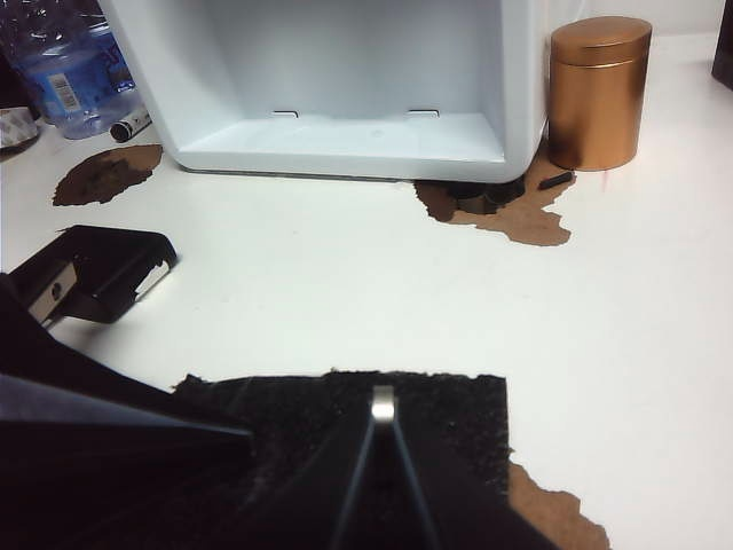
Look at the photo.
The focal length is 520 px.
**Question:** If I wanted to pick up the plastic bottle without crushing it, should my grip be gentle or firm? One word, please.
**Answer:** Gentle

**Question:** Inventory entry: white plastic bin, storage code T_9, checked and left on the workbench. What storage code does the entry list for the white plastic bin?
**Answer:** T_9

**Question:** How far off is the spot at (435, 413) from whoever took this picture? Answer in centimetres.
**Answer:** 13.4 centimeters

**Question:** What's the camera's distance to the spot at (96, 276)? Answer in centimetres.
**Answer:** 24.8 centimeters

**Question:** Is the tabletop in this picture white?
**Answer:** Yes, it's white.

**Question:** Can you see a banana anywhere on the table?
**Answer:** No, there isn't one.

